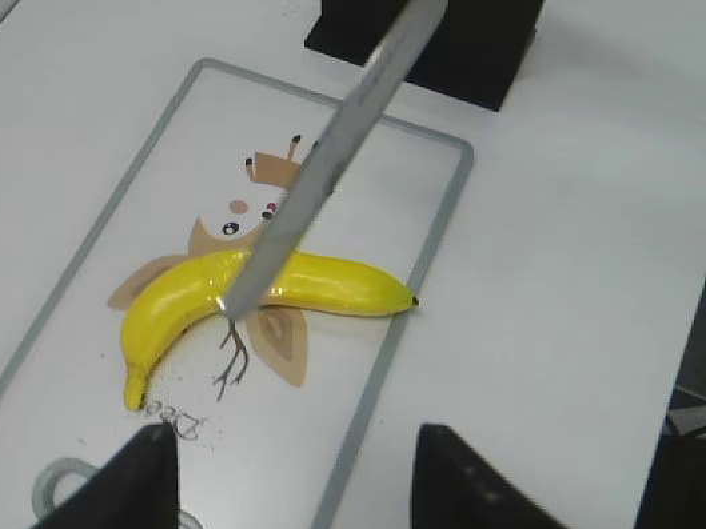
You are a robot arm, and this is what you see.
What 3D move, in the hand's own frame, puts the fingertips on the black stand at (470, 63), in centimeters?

Right 13.2cm; up 6.7cm; forward 40.9cm

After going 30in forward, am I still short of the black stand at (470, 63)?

No

